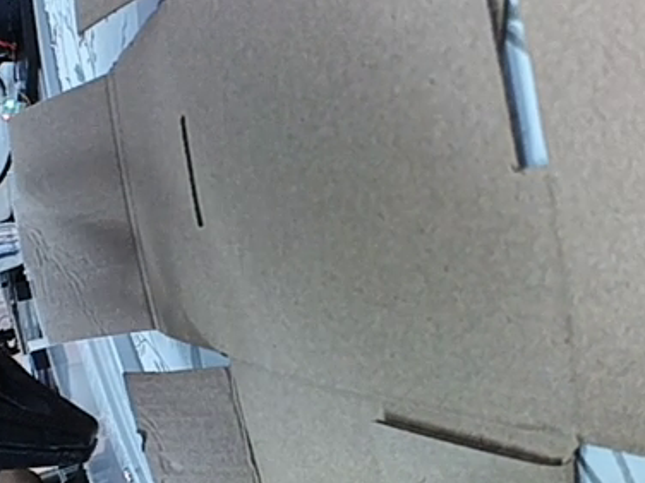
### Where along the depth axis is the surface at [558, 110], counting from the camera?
0.06 meters or so.

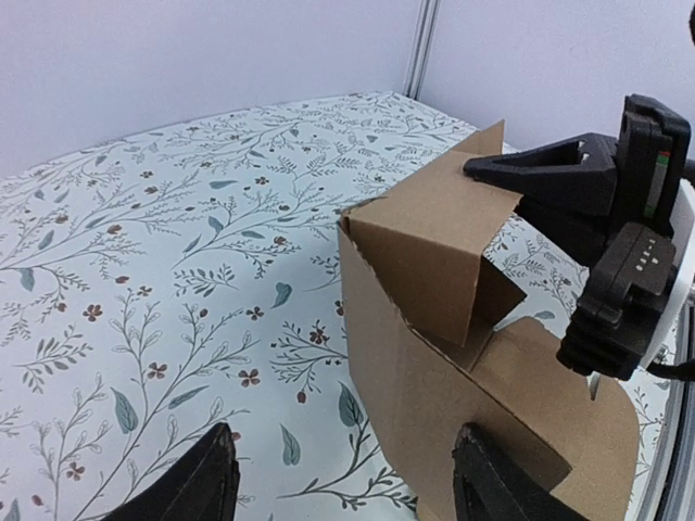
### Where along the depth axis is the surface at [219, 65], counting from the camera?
0.51 meters or so.

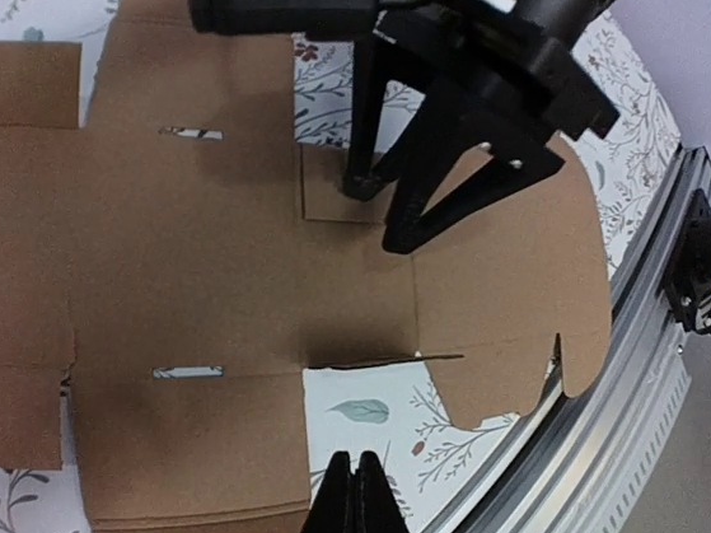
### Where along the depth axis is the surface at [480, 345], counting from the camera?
0.23 meters or so.

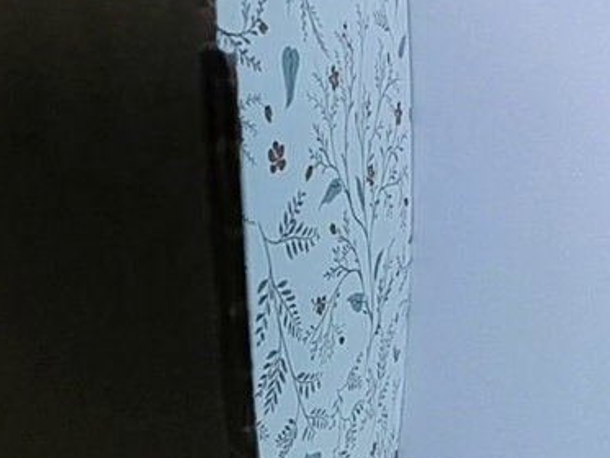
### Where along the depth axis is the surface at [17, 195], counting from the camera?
0.04 meters or so.

